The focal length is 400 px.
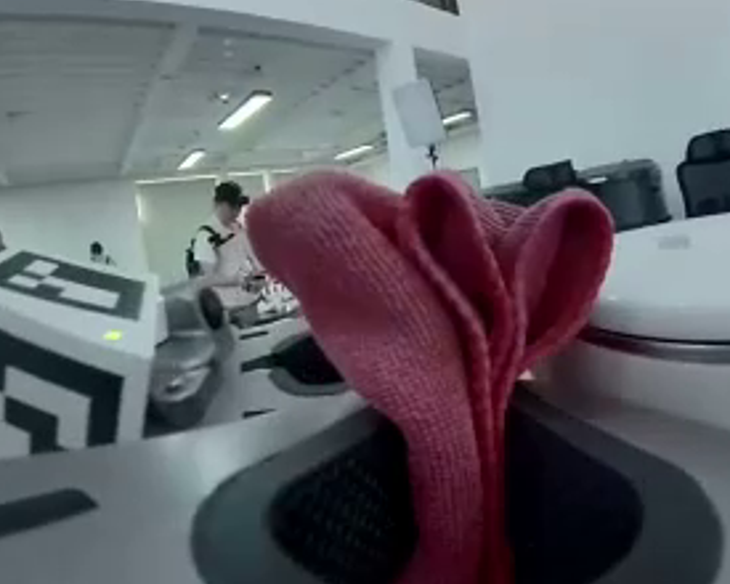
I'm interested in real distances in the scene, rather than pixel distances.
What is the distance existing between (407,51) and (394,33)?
188 millimetres

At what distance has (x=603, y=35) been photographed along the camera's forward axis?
2140 mm

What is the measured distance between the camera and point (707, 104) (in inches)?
70.05

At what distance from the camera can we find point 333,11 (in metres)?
2.407

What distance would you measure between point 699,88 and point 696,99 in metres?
0.076

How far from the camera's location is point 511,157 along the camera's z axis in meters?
3.126

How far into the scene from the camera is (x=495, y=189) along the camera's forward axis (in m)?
2.545

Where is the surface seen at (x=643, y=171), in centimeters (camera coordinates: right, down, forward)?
(158.1, -63.0, 186.1)

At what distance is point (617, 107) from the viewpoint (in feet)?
7.416

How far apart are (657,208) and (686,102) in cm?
87.9

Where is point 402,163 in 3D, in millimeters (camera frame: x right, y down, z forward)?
(262, -965, 2947)

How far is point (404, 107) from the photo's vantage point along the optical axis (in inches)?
89.93

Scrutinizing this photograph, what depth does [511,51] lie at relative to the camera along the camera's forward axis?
9.129ft

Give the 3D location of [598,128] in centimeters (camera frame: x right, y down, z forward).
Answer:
(169.3, -114.5, 243.0)

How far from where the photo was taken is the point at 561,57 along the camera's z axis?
8.056 ft
